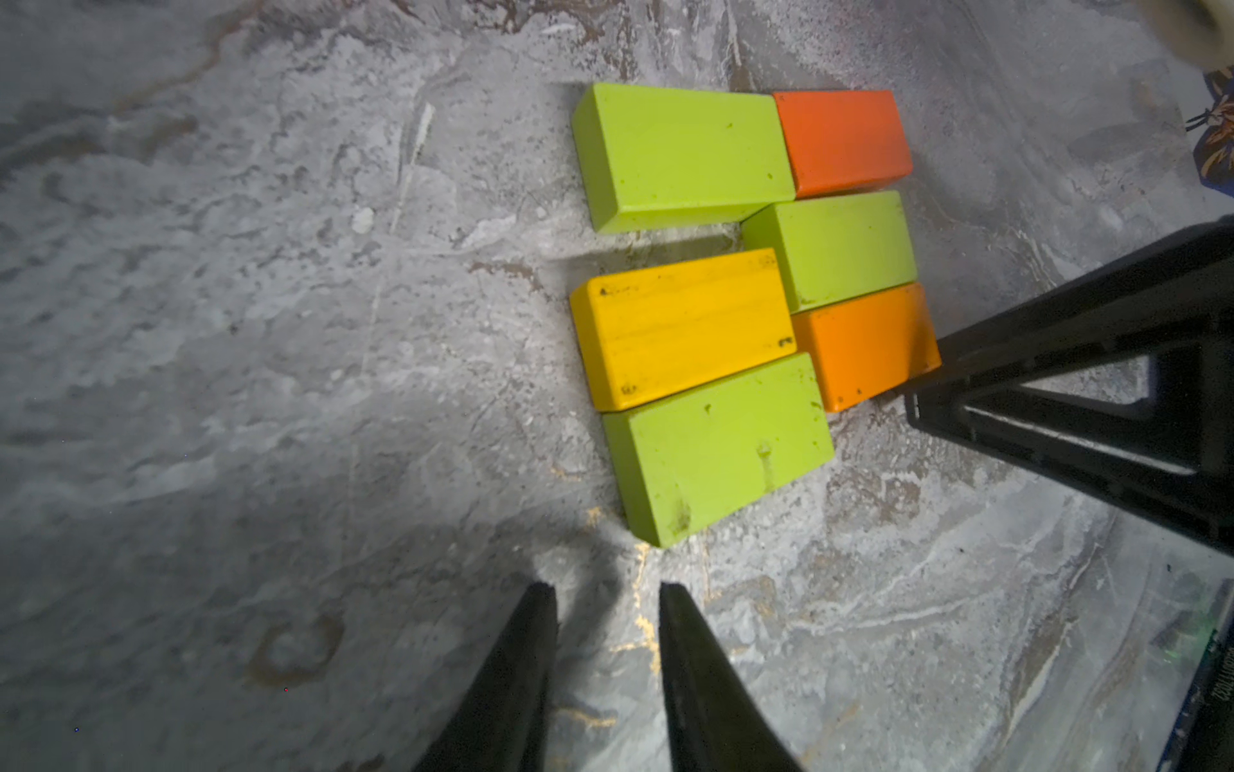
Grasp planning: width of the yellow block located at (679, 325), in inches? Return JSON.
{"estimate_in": 1.1}
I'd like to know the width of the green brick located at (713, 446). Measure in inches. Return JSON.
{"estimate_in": 1.1}
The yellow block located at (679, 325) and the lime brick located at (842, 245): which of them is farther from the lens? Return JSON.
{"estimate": "lime brick"}
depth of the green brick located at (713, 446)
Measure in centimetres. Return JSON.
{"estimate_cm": 10.1}
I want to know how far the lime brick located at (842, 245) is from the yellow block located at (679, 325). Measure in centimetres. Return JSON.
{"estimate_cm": 6.2}
